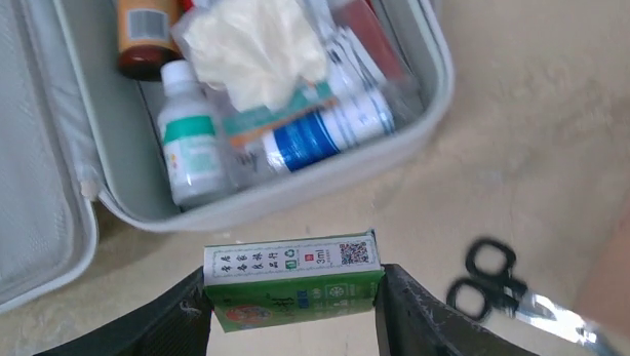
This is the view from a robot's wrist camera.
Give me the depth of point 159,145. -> The depth of point 159,145 is 35.5 cm.
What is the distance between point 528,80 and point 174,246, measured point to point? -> Taking depth into account, point 528,80 and point 174,246 are 29.9 cm apart.
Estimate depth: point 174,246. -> The distance from the camera to point 174,246 is 35.2 cm.
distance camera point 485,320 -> Point 485,320 sits 30.9 cm from the camera.
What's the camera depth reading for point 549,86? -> The distance between the lens and point 549,86 is 31.9 cm.
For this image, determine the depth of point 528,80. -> Seen from the camera, point 528,80 lies at a depth of 32.2 cm.
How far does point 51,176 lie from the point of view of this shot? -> In camera coordinates, point 51,176 has a depth of 27.2 cm.
